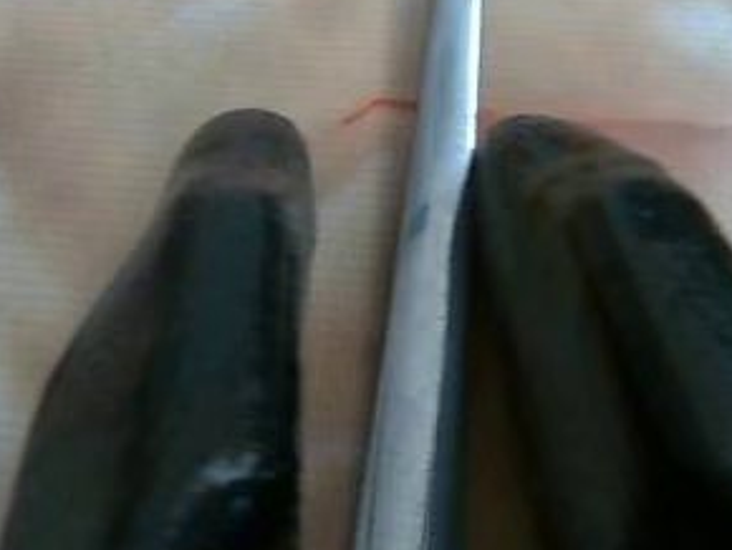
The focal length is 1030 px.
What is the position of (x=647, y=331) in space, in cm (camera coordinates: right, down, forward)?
(2.0, 0.4, 7.7)

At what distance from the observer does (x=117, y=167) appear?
10.3cm

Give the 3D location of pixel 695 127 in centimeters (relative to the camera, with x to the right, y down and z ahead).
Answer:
(3.3, -1.5, 10.9)

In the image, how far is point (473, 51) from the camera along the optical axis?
0.11m

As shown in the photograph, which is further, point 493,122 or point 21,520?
point 493,122

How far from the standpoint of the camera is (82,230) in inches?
3.88

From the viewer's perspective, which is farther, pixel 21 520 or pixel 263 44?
pixel 263 44

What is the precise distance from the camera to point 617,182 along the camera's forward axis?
3.73 inches

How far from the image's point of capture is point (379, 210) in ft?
0.35

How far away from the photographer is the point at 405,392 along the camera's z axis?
9.5 cm

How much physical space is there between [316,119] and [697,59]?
0.04m

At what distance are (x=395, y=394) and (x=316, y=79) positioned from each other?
36mm

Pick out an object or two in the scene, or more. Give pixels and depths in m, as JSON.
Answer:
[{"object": "silver fork", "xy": [448, 87], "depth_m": 0.110}]

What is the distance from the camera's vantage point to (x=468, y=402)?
0.315 feet

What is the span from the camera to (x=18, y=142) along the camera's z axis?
0.10m

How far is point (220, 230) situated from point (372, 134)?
2.7 cm

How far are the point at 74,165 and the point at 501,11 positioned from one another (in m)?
0.05
